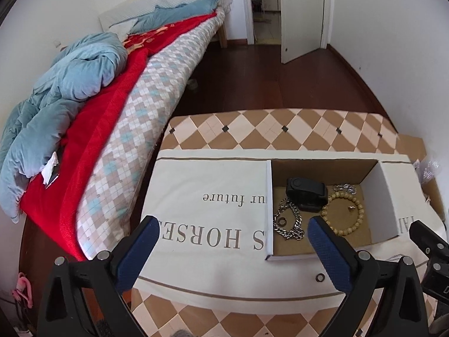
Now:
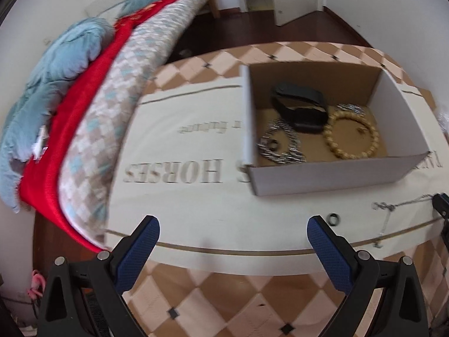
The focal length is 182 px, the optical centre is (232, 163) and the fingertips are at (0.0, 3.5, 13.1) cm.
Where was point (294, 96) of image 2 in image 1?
[305, 190]
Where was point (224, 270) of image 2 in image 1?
[239, 311]
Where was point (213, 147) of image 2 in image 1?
[233, 218]
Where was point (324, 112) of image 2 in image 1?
[324, 197]
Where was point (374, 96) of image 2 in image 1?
[366, 178]
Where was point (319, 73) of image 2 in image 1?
[325, 165]
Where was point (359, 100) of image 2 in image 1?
[353, 180]
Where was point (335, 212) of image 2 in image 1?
[322, 272]
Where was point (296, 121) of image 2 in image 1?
[301, 202]
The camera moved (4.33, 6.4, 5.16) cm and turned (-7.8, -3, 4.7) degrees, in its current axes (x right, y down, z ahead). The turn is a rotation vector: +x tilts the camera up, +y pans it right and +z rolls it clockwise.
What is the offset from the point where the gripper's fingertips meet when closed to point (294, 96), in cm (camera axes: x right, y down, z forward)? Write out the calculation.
In image 1: (305, 190)
Lens distortion: too large to triangulate
Estimated depth ≈ 16.4 cm
Right of the camera ≈ 6.1 cm
Down from the camera ≈ -6.7 cm
Offset = (right, down, depth) - fingertips = (6.1, -6.7, 16.4) - (0.0, 3.5, 13.1) = (6.1, -10.2, 3.3) cm
Is that point where the fingertips would close? no
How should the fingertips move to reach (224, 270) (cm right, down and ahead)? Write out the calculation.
In image 1: (239, 311)
Lens distortion: too large to triangulate
Estimated depth ≈ 15.4 cm
Right of the camera ≈ -0.8 cm
Down from the camera ≈ 10.4 cm
Offset = (right, down, depth) - fingertips = (-0.8, 10.4, 15.4) - (0.0, 3.5, 13.1) = (-0.8, 6.9, 2.3) cm
Is that point where the fingertips would close? no
